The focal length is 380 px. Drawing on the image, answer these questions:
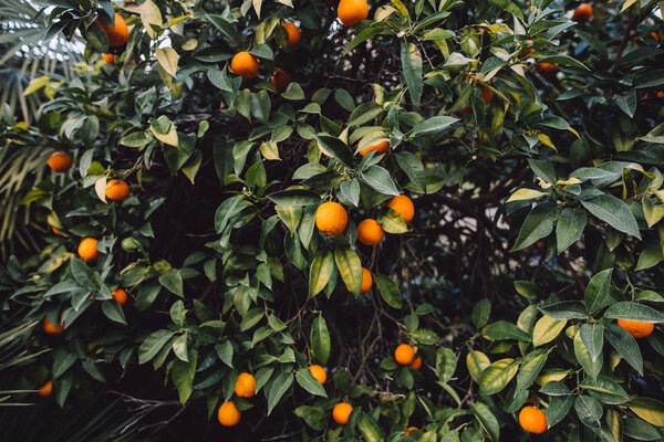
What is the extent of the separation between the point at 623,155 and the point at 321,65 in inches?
41.0

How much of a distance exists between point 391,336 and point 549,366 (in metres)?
0.68

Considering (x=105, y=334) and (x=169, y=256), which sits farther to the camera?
(x=169, y=256)

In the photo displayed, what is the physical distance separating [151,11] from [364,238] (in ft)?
2.70

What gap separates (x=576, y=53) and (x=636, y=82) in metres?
0.48

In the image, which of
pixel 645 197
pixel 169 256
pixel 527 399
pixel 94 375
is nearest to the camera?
pixel 645 197

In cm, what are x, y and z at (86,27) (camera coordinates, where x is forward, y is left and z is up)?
(93, 60, 48)

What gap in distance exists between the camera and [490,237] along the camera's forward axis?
1.75 m

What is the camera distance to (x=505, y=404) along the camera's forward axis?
1009mm

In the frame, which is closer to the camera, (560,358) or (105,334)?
(560,358)

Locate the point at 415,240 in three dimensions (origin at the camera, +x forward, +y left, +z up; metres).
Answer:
(1.80, -0.40, -0.09)

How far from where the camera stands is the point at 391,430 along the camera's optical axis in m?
1.16

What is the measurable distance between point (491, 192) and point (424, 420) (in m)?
0.90

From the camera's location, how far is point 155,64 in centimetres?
133

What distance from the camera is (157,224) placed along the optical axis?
150cm

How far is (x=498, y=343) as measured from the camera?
1154 millimetres

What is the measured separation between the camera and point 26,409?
1.22 metres

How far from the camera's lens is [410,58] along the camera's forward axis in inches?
35.5

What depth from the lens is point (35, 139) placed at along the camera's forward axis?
55.2 inches

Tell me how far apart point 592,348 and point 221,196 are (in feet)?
4.34

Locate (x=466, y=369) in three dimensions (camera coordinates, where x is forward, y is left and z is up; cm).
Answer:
(149, -53, -59)

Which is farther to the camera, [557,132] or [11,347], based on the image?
[557,132]

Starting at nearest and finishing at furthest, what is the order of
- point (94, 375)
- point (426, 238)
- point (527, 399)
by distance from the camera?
point (527, 399) → point (94, 375) → point (426, 238)
